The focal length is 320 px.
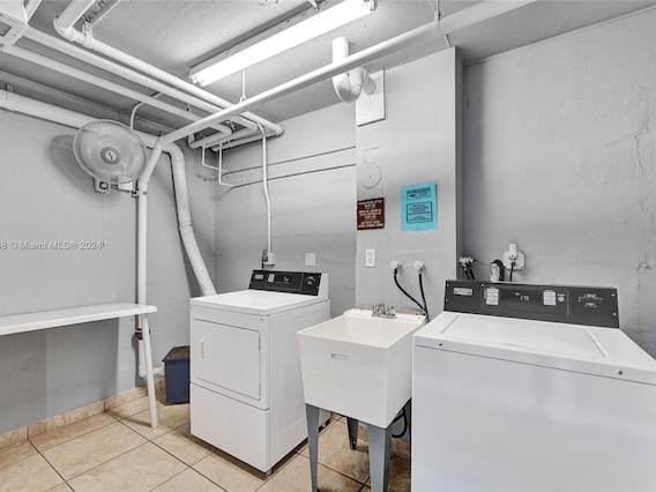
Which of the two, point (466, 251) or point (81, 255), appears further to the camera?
point (81, 255)

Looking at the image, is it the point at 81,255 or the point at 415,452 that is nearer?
the point at 415,452

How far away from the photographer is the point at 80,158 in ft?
7.39

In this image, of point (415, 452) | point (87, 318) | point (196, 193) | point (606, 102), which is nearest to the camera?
point (415, 452)

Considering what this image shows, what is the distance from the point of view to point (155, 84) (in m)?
2.03

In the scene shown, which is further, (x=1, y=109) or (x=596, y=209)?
(x=1, y=109)

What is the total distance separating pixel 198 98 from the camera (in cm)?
233

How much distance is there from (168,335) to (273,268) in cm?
122

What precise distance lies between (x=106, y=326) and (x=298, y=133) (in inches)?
91.4

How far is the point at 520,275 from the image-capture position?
185cm

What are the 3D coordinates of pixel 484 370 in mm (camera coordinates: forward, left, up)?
(1101, -537, -427)

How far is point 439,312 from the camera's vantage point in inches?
76.3

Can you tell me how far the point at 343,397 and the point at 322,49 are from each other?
194cm

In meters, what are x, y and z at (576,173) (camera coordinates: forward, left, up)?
(1.72, -1.33, 0.39)

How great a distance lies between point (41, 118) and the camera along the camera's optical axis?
2.25 m

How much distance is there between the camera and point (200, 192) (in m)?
3.41

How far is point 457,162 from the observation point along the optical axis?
193cm

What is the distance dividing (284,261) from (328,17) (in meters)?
1.94

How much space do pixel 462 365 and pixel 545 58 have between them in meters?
1.79

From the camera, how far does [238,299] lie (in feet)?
7.00

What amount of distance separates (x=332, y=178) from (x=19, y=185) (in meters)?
2.25

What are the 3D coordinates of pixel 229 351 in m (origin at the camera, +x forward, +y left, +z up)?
(1.93, 0.61, -0.65)

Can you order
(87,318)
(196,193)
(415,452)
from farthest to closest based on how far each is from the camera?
(196,193), (87,318), (415,452)
